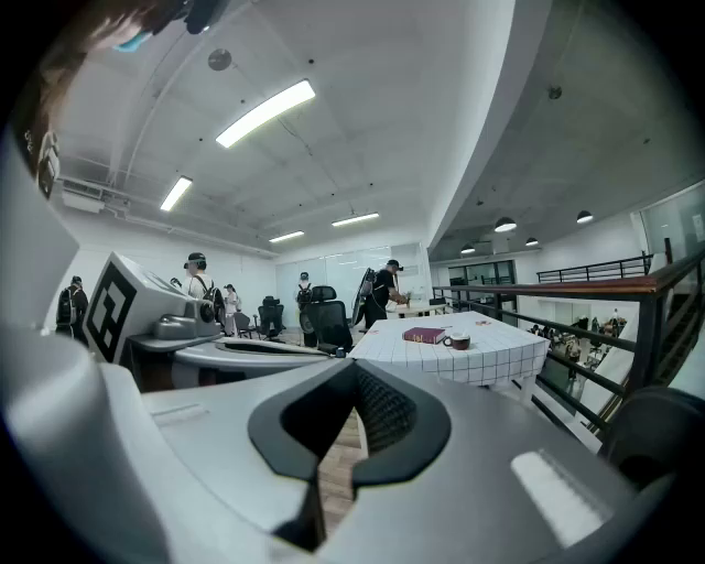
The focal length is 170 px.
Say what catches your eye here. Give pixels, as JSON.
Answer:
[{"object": "railing", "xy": [639, 283]}]

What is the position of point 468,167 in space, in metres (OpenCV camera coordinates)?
(1.097, -1.073, 1.263)

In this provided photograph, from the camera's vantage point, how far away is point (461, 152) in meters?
1.284

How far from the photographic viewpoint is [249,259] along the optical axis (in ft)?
17.231

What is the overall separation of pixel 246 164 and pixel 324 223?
10.242ft

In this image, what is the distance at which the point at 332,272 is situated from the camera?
535.7 centimetres

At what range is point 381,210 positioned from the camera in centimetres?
493.5

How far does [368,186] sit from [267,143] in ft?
8.433

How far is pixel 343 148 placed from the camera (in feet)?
8.845

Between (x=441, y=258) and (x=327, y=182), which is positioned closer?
(x=327, y=182)

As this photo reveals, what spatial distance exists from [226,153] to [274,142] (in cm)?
99.8

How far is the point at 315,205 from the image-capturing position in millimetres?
4523

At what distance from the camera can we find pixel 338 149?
8.898ft

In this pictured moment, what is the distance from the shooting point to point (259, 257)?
5.669 metres

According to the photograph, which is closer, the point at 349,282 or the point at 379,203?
the point at 379,203

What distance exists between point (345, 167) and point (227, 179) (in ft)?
8.826

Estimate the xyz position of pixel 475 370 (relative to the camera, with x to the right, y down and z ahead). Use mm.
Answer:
(525, 408, 586)

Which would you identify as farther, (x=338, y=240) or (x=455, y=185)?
(x=338, y=240)
